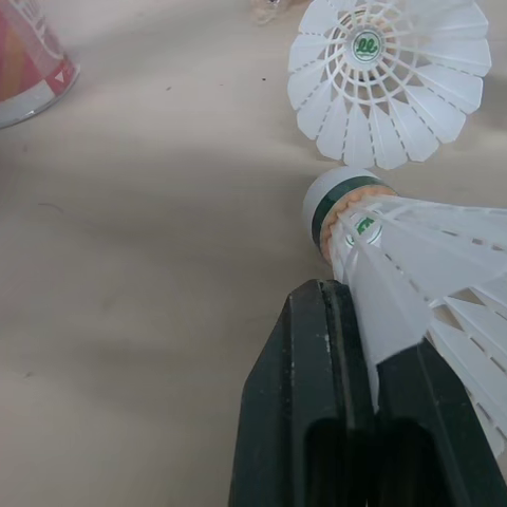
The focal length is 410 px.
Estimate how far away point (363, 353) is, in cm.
6.6
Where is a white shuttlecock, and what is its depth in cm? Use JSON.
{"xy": [385, 87], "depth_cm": 15.0}
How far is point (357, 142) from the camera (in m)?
0.151
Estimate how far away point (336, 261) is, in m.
0.102
